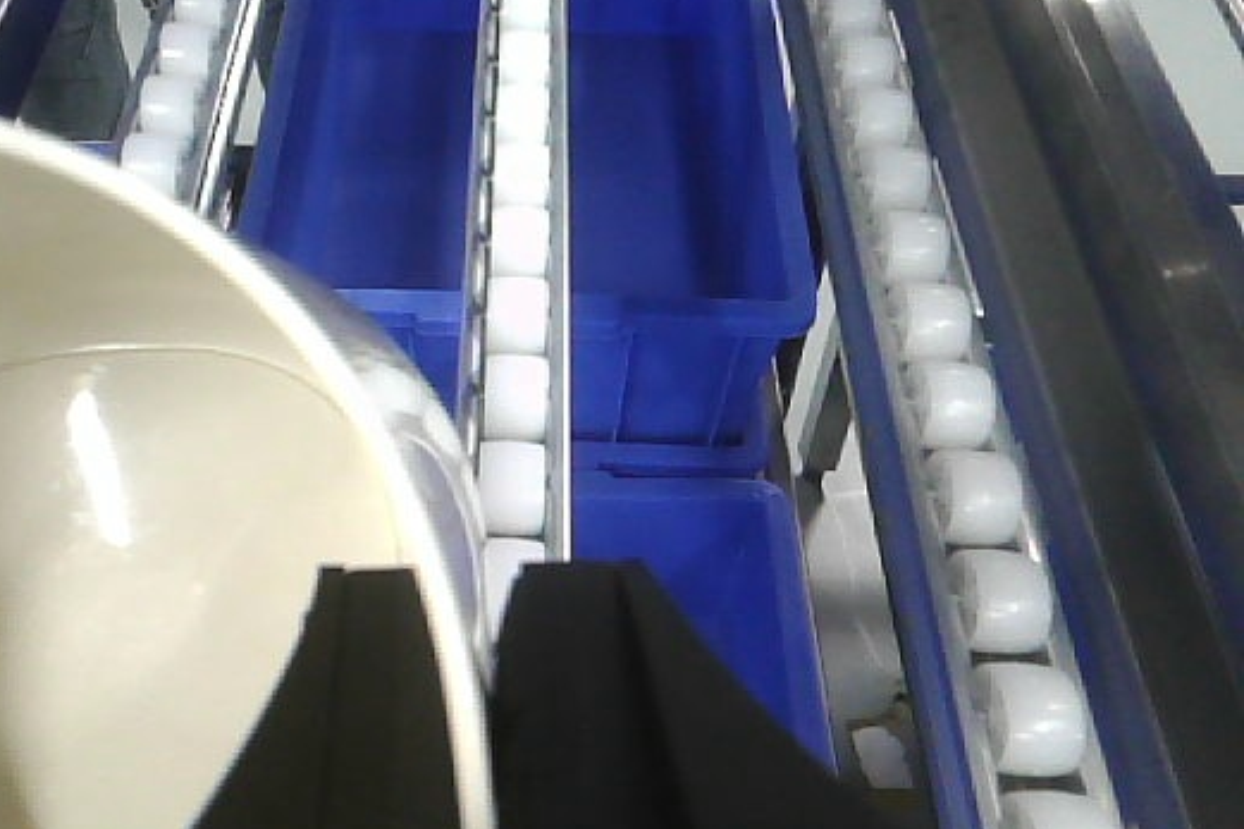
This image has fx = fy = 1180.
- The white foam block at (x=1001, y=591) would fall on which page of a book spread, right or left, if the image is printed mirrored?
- left
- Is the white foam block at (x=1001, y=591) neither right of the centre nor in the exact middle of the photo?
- no
